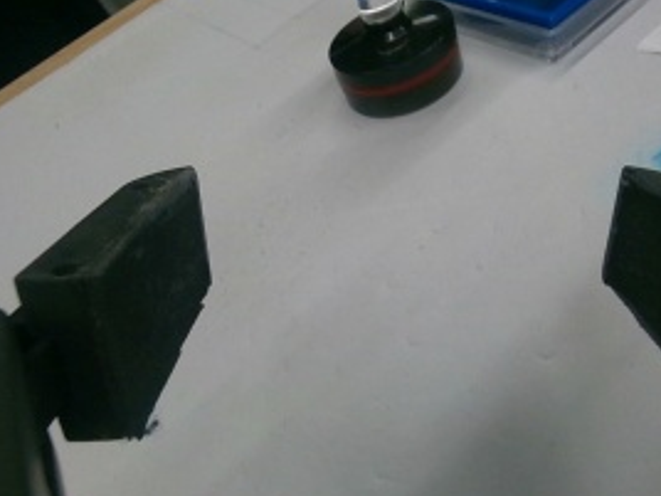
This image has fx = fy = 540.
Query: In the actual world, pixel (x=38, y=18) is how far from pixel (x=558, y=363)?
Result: 176.0 centimeters.
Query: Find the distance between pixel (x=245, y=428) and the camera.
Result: 15.5 centimeters.
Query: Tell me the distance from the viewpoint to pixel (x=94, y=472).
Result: 16.6 centimeters.
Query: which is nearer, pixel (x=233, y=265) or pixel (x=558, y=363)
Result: Pixel (x=558, y=363).
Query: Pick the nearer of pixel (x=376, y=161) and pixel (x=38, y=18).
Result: Pixel (x=376, y=161).
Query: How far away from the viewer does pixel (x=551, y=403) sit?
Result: 12.7 centimeters.
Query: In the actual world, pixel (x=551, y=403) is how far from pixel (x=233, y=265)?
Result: 11.9 centimeters.
